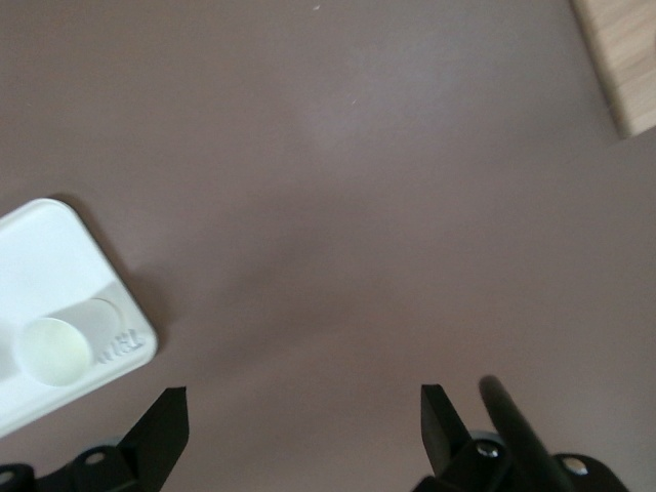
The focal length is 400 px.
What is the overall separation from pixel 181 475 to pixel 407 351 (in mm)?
341

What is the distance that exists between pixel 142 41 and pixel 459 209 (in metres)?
0.379

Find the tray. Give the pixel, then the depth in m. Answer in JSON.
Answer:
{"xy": [41, 257], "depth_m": 0.454}

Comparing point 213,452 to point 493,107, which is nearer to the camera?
point 493,107

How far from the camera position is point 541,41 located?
0.402m

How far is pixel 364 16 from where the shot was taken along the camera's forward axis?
399mm

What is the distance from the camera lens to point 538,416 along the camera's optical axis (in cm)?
49.6

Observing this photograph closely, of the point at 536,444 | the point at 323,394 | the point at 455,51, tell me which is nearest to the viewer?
the point at 536,444

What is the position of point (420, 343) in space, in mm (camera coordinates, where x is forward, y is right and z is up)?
(476, 109, -116)

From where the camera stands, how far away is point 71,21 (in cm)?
40.1

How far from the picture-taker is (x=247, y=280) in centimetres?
46.1

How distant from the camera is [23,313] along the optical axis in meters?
0.470

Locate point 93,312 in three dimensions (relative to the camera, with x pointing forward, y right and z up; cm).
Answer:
(44.6, -26.8, -7.3)

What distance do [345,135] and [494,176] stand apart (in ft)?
0.553

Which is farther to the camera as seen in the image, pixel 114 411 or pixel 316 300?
pixel 114 411

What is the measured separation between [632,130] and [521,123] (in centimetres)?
11.2

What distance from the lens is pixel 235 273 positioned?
45.9 cm

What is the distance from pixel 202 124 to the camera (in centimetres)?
42.3
